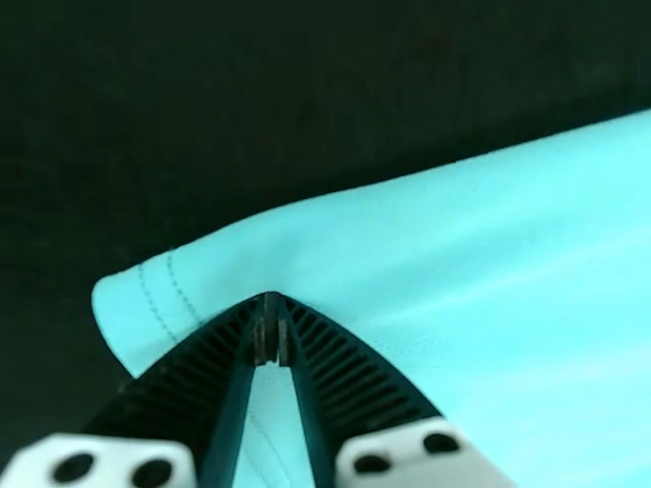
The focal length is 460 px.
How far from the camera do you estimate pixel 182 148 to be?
12.3 centimetres

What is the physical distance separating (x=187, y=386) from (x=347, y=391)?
0.03 metres

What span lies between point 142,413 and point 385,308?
0.241 feet

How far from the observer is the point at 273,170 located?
12.6cm

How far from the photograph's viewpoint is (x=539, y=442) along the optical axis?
0.15 m

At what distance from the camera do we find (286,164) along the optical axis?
0.12 metres

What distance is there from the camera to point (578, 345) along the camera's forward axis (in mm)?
139

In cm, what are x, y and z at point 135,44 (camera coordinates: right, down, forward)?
(-4.3, -4.6, 11.2)

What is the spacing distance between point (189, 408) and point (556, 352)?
110 millimetres

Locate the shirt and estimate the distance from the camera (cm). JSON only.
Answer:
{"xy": [459, 265], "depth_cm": 13.2}

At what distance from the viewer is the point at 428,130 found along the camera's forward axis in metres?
0.12

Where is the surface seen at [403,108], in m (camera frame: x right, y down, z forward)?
(0.023, -0.033, 0.120)

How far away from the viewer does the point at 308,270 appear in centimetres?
13.1

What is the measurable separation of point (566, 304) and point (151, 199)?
0.401 ft

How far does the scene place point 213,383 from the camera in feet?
0.30
